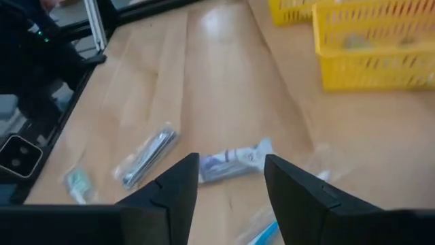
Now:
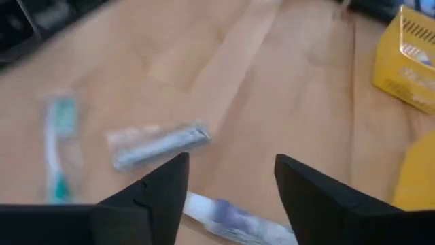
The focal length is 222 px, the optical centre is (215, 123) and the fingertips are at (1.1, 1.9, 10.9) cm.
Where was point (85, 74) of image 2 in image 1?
[83, 148]
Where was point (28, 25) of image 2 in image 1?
[35, 149]
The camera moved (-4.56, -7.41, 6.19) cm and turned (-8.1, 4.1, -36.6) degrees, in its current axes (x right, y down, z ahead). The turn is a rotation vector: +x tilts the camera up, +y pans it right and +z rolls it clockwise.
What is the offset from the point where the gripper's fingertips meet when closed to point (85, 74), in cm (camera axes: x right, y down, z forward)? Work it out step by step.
Same point in image 1: (83, 148)
Lens distortion: small
Without the rotation = (83, 148) rotated by (8.1, -4.1, 36.6) degrees = (80, 25)
Parallax in y = 25 - 74 = -49 px
Pixels from centre = 25 - 123 = -98 px
Depth = (focal length · move down - pixels from centre · move ahead) / parallax = (222 · (-7.41) - (-98) · 6.19) / (-49) = (-1645.02 - (-606.62)) / (-49) = -1038.4 / (-49) = 21.2 cm
Right of the camera = (x - centre x) · depth / focal length = (85 - 215) · 21.2 / 222 = -12.4 cm
Down from the camera = (y - centre y) · depth / focal length = (74 - 123) · 21.2 / 222 = -4.7 cm
Offset = (right, down, depth) - fingertips = (-12.4, -4.7, 21.2) - (1.1, 1.9, 10.9) = (-13.5, -6.6, 10.3) cm
Would closing now pinch that exact spot? no
